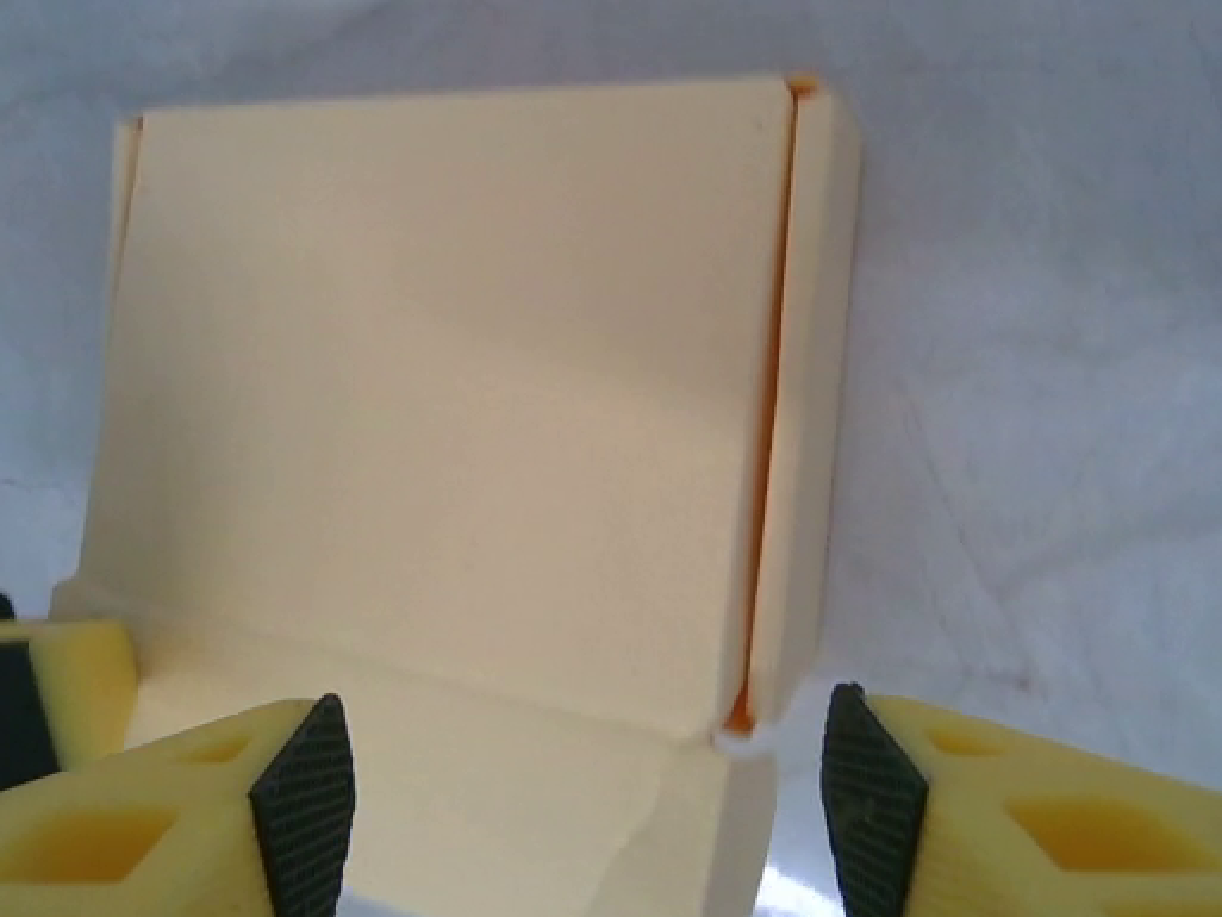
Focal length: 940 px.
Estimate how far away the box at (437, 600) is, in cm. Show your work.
Actual size ≈ 14.0 cm
Opposite edges: (410, 914), (481, 93)
Size in pixels = sqrt((481 - 410)^2 + (914 - 93)^2) = 824 px
Depth = focal length * actual size / size in pixels = 940 * 14.0 / 824 = 16.0 cm
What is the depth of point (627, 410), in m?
0.146
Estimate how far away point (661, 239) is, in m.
0.145
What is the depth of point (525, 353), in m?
0.153
